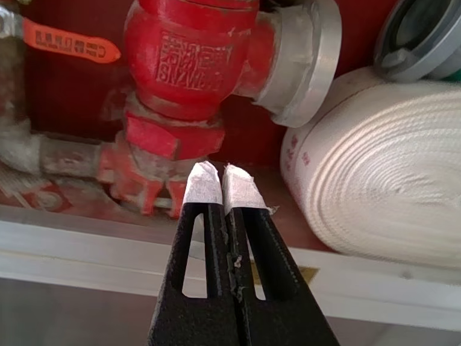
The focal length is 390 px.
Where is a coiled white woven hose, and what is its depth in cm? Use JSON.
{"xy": [428, 163], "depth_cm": 35.0}
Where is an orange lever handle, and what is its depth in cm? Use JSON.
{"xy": [55, 40], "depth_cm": 28.7}
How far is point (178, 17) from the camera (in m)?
0.278
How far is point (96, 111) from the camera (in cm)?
45.7
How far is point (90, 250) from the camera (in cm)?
35.8
